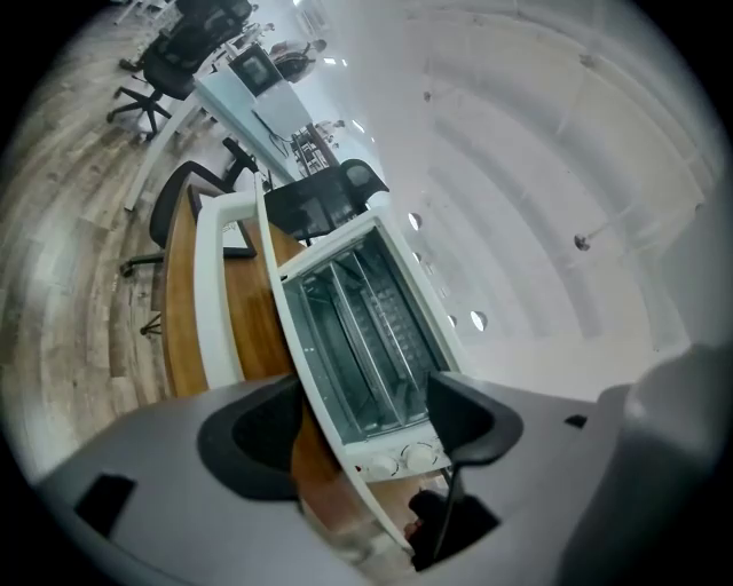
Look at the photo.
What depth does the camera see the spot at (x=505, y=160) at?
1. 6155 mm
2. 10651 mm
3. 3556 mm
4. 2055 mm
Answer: 4
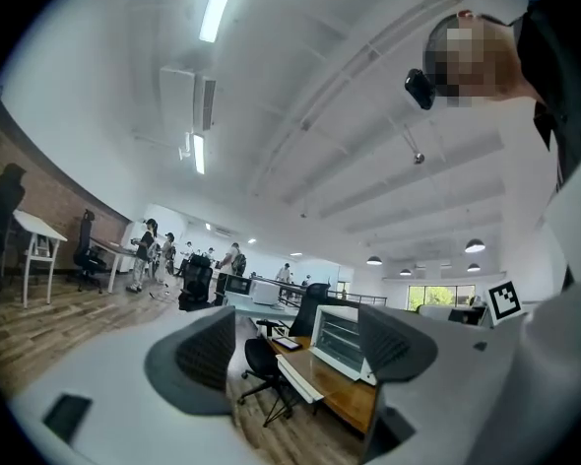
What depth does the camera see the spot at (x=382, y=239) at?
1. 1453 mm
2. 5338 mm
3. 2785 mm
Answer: 2
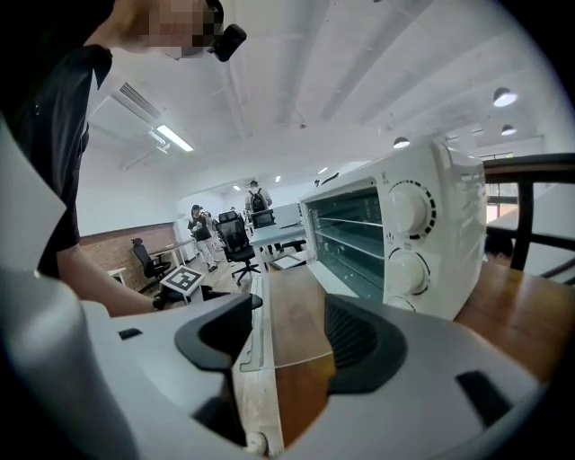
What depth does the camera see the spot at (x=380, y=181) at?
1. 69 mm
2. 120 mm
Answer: 2
